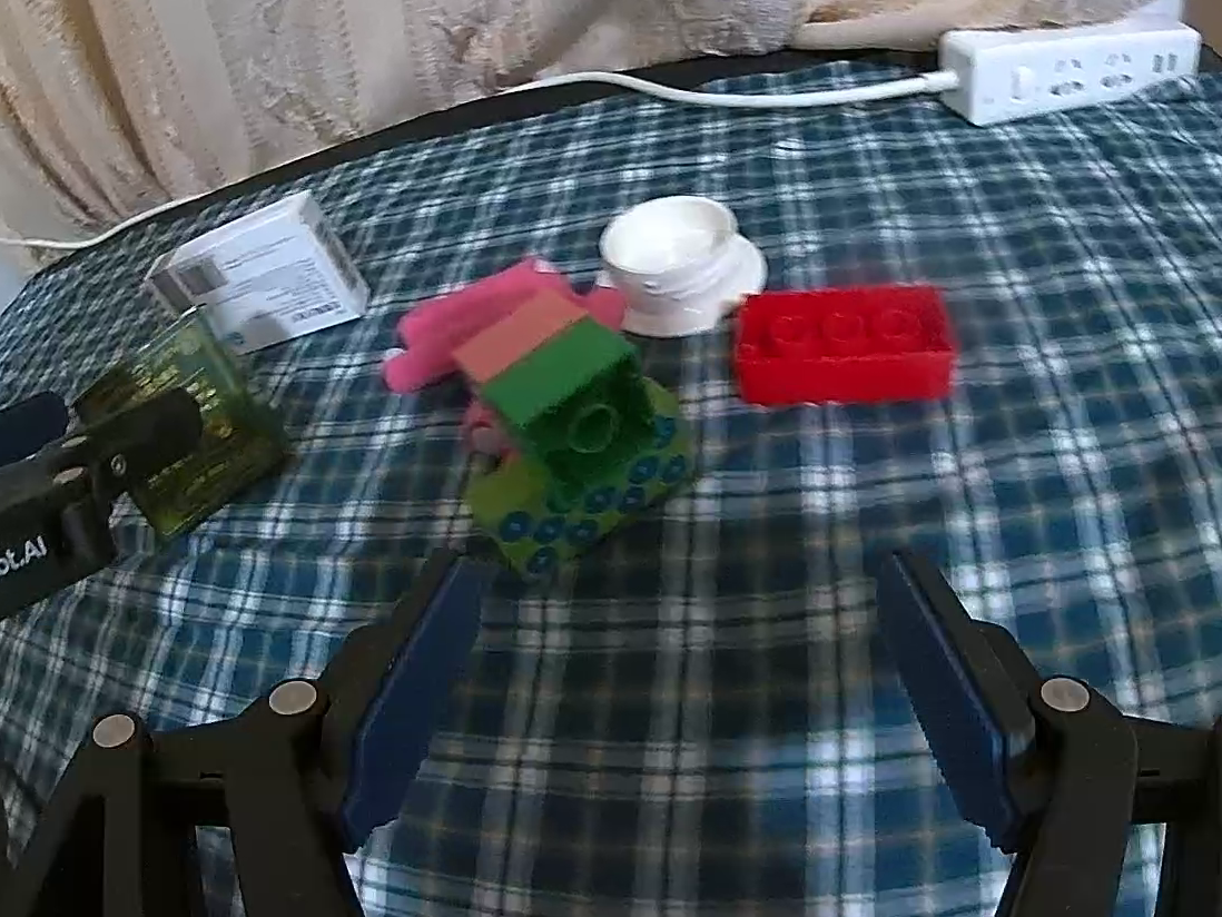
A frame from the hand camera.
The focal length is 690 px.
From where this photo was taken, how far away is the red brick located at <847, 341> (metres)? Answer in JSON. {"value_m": 0.196}
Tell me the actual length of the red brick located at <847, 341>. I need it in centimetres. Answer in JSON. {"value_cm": 6.6}
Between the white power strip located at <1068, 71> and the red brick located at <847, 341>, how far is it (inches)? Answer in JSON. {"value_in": 9.5}
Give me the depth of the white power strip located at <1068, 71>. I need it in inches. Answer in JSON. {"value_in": 11.7}
